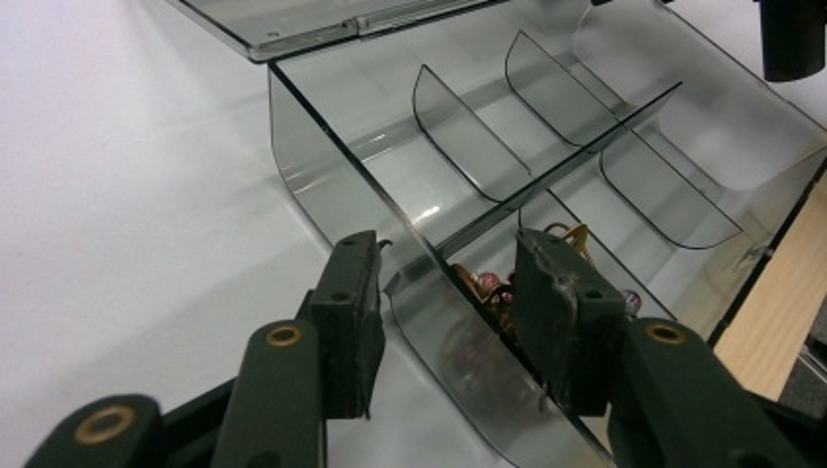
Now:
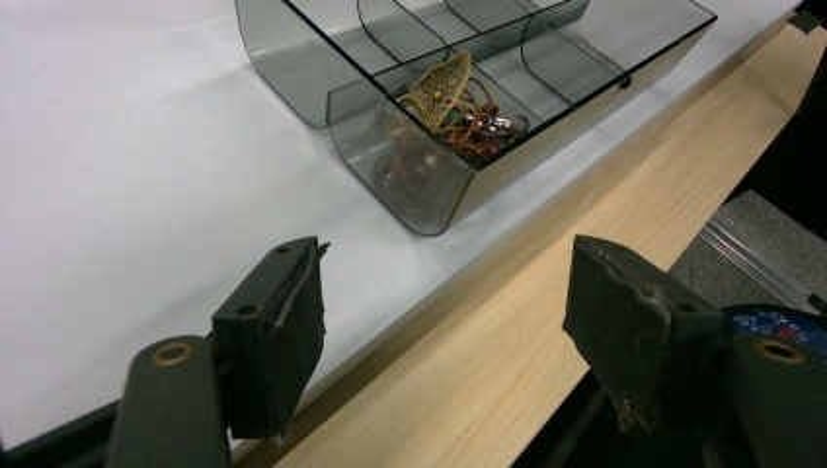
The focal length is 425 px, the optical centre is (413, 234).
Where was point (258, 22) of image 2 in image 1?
[300, 152]
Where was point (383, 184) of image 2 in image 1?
[459, 383]
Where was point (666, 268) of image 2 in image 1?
hidden
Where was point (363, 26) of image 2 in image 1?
[416, 120]
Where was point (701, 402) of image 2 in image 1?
on the gripper
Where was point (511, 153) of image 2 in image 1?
hidden
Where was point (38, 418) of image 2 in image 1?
out of view
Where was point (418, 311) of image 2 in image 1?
out of view
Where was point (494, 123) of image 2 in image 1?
hidden
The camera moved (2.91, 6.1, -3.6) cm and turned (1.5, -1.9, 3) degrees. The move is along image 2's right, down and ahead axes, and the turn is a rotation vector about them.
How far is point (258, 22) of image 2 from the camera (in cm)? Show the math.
Match in image 1: (300, 152)
Lens distortion: small
Without the rotation = (300, 152) rotated by (-1.5, 1.9, -3) degrees = (312, 170)
Shift in y = 170 - 22 = 148 px
Pixels from centre = 170 - 234 = -64 px
Depth = (focal length × move down - pixels from centre × move ahead) / shift = (425 × 6.1 - (-64) × (-3.6)) / 148 = (2592.5 - 230.4) / 148 = 2362.1 / 148 = 16.0 cm
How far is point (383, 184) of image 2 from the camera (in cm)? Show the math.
Match in image 1: (459, 383)
Lens distortion: small
Without the rotation = (459, 383) rotated by (-1.5, 1.9, -3) degrees = (482, 393)
Shift in y = 393 - 184 = 209 px
Pixels from centre = 393 - 234 = 159 px
Depth = (focal length × move down - pixels from centre × move ahead) / shift = (425 × 6.1 - 159 × (-3.6)) / 209 = (2592.5 - (-572.4)) / 209 = 3164.9 / 209 = 15.1 cm
